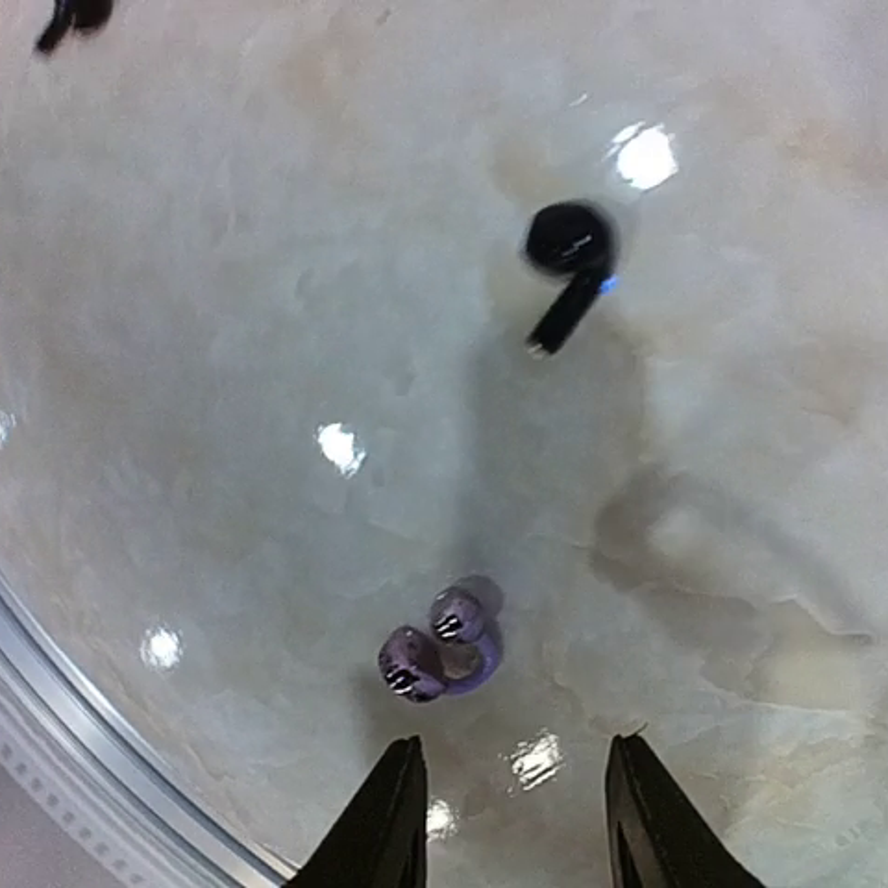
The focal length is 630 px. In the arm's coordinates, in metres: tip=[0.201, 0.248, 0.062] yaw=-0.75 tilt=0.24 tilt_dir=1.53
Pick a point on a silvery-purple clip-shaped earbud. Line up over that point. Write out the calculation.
Silvery-purple clip-shaped earbud: at (417, 661)
Going straight down, the gripper lands at: (549, 607)
Error right in the picture ≈ -0.032 m
Error up in the picture ≈ -0.014 m
Picture right, in the arm's axes = (cos(yaw), sin(yaw)) = (cos(-0.75), sin(-0.75)) = (0.732, -0.682)
Picture up, in the arm's axes = (-sin(yaw), cos(yaw)) = (0.682, 0.732)
Move = error right × picture right + error up × picture up = -0.032 × (0.732, -0.682) + (-0.014) × (0.682, 0.732) = (-0.033, 0.012) m
Goal = tip + move = (0.201, 0.248) + (-0.033, 0.012) = (0.168, 0.260) m
Distance to move = √((-0.033)² + 0.012²) = 0.035 m
Lined up already (within 0.02 m)? 0.035 ≥ 0.02, so no
